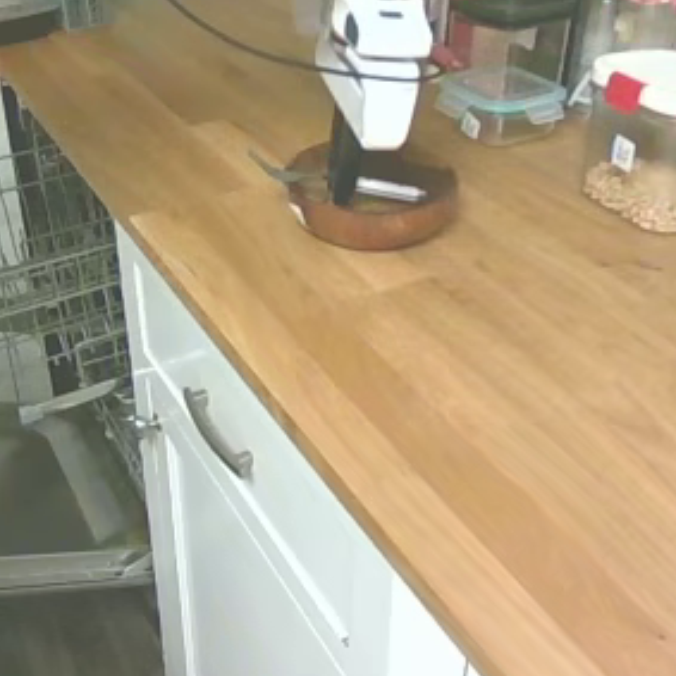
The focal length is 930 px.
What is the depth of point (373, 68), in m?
0.766
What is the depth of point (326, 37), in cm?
91.2
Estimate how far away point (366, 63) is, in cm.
76.7
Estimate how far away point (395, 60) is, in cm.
77.5
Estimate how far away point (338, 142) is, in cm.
89.4
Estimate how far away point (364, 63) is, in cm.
76.8
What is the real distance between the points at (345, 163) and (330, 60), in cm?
10.0
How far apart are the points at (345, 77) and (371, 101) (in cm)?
8.3
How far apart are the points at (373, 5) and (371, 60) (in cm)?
5.1
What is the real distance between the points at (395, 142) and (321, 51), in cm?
18.1
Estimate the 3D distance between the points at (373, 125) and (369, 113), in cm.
1.2
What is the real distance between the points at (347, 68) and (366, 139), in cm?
9.2
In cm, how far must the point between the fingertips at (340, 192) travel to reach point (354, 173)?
3.2
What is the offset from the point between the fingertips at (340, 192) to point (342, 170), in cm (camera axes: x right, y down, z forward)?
0.1, -2.0, -2.8
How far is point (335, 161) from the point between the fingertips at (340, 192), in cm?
3.7
